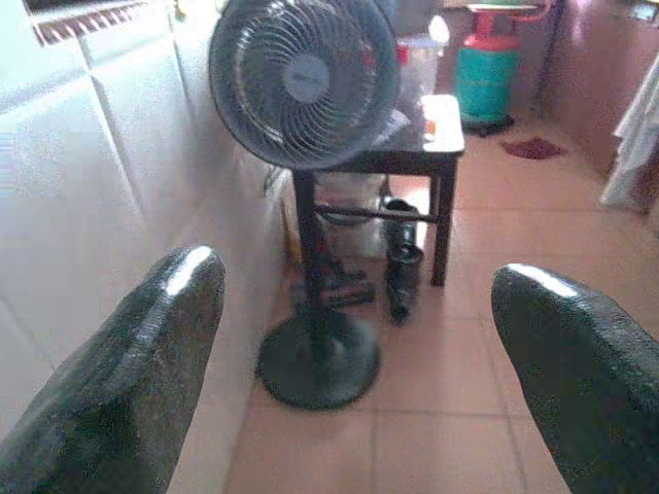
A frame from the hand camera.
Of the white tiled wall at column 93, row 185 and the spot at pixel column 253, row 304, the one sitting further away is the spot at pixel column 253, row 304.
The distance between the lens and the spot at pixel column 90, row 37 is 38.0 cm.
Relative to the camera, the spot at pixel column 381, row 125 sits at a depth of 54.7 cm.
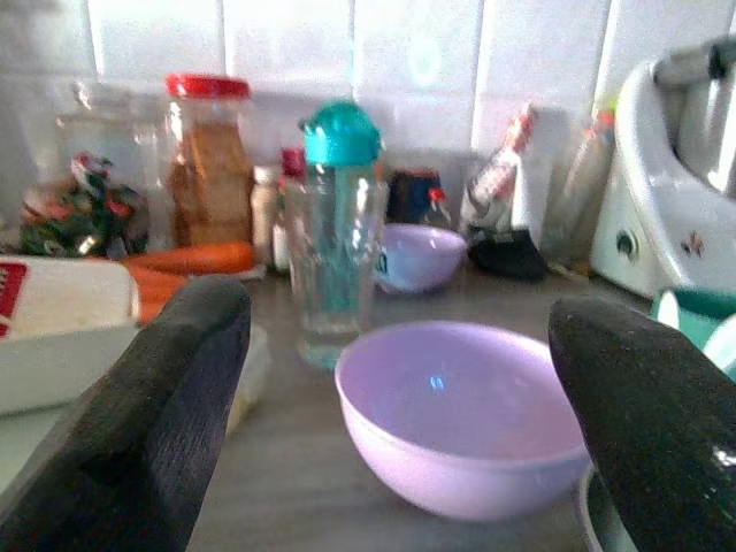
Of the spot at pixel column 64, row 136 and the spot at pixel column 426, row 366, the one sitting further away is the spot at pixel column 64, row 136.
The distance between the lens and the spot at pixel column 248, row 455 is 28.3 cm.
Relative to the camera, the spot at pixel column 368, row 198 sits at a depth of 35.8 cm.
